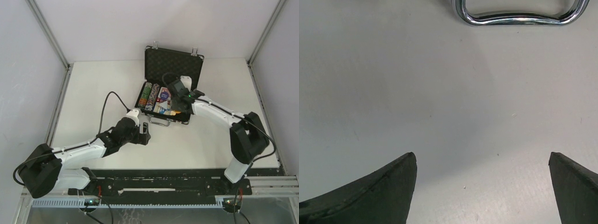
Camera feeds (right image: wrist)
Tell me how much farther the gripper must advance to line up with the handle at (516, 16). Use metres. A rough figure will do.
0.12
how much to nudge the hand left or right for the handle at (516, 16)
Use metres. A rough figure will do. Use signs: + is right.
0.03
